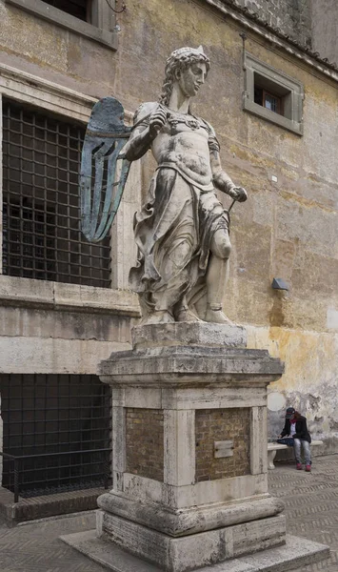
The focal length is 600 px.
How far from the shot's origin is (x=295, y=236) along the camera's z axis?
13.1 m

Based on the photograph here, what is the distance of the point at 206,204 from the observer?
5918mm

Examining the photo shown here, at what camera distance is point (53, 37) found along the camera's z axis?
9367 mm

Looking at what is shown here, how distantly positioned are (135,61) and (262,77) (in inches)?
139

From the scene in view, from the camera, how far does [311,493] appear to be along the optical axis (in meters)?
8.91

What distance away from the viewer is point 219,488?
538 cm

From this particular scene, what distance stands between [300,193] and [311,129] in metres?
1.60

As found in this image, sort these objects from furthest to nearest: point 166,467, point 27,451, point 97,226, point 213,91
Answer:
1. point 213,91
2. point 27,451
3. point 97,226
4. point 166,467

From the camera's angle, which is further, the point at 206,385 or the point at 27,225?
the point at 27,225

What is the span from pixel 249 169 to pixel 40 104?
15.8 ft

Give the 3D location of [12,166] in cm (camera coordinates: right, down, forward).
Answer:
(-244, -187, 946)

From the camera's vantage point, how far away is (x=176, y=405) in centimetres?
515

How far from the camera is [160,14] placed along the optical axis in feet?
35.5

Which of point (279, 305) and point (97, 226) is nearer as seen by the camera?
point (97, 226)

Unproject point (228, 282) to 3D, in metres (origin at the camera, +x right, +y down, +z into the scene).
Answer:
(1.15, -0.06, 11.59)

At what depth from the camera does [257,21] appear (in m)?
12.4

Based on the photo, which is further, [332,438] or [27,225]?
[332,438]

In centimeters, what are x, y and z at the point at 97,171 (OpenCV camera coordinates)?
(-74, -119, 629)

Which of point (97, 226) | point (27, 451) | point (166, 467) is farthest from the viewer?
point (27, 451)

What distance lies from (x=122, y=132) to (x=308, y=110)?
8.63 metres

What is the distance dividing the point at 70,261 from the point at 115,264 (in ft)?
2.41

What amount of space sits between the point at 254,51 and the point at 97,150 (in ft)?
25.0

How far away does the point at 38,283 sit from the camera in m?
8.80
